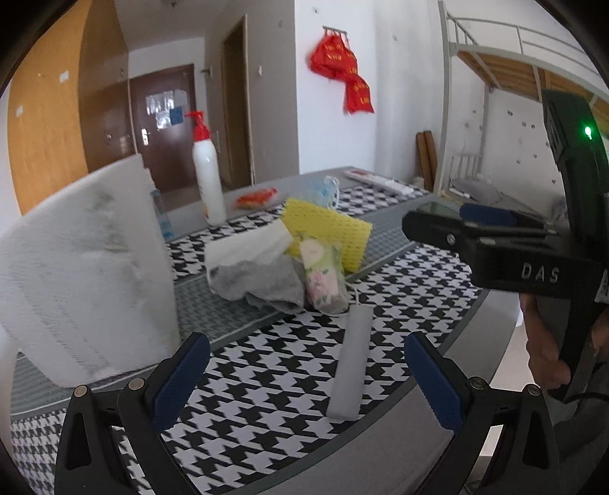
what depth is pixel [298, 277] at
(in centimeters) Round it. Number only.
23
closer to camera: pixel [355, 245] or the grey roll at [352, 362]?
grey roll at [352, 362]
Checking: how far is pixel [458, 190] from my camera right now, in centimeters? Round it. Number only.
132
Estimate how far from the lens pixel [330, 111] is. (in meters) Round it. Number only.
1.31
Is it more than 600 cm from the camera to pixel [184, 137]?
No
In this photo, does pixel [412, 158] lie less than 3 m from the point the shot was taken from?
Yes
